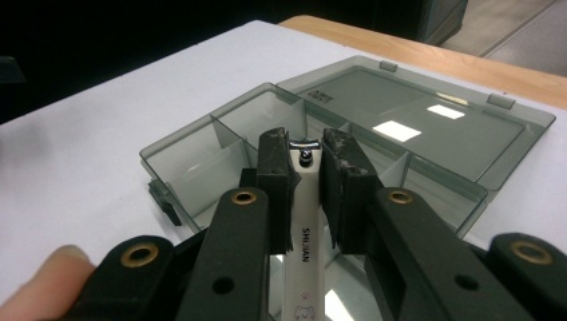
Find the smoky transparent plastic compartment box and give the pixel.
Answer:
(365, 113)

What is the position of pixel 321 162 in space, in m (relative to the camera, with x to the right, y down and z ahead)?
(0.013, 0.001, 0.097)

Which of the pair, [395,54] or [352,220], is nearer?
[352,220]

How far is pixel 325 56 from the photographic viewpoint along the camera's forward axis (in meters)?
0.384

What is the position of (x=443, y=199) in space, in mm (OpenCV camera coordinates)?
(103, 26, 186)

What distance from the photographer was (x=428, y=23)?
147.4cm

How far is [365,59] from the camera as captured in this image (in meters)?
0.340

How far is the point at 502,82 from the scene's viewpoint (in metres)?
0.328

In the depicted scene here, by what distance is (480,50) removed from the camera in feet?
5.685

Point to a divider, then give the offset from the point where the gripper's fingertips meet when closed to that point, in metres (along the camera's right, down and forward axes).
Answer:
(230, 134), offset (-0.049, -0.026, 0.113)

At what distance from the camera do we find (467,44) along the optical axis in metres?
1.797

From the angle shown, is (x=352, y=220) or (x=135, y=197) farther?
(x=135, y=197)

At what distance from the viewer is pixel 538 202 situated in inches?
7.63

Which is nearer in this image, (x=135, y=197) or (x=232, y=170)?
(x=232, y=170)

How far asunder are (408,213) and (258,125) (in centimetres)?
17.8

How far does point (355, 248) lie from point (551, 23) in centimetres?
259.1

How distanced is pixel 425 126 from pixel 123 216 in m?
0.268

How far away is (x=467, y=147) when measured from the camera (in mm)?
233
